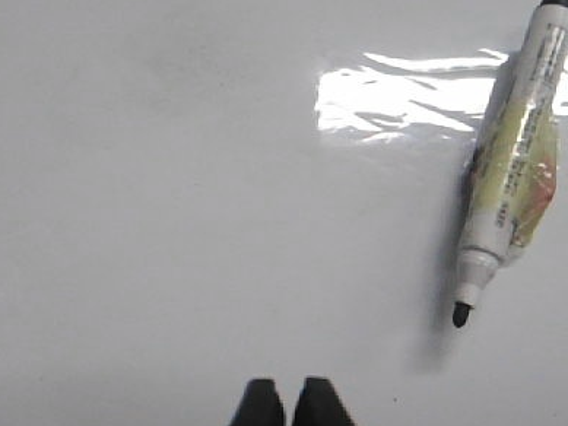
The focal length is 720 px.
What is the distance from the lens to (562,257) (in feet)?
0.85

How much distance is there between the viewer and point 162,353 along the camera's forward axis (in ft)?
0.80

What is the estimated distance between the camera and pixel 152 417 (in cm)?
23.8

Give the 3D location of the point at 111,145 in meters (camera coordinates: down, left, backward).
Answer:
(-0.025, 0.064, -0.268)

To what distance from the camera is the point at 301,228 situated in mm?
260

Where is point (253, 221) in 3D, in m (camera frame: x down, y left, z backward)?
(0.003, 0.011, -0.260)

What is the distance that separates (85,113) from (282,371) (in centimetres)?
12.1

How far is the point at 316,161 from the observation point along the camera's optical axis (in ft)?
0.88

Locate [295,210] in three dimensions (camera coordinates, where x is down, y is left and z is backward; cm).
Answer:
(-0.1, -0.4, -26.2)

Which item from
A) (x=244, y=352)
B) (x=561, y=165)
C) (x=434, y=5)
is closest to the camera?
(x=244, y=352)

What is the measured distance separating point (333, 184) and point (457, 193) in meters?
0.05

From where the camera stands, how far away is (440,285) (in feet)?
0.83

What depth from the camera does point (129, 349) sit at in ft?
0.80

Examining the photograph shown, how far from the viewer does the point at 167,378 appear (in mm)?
242

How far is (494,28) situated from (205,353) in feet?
0.56

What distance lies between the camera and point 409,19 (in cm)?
28.8

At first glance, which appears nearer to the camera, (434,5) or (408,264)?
(408,264)

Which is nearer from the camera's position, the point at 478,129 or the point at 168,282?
the point at 168,282

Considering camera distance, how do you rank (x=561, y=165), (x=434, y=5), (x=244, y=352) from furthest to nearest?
(x=434, y=5)
(x=561, y=165)
(x=244, y=352)

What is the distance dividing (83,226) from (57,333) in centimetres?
3.8

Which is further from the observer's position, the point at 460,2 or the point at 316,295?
the point at 460,2

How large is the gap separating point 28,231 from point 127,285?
0.134 ft

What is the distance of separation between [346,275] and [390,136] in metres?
0.06
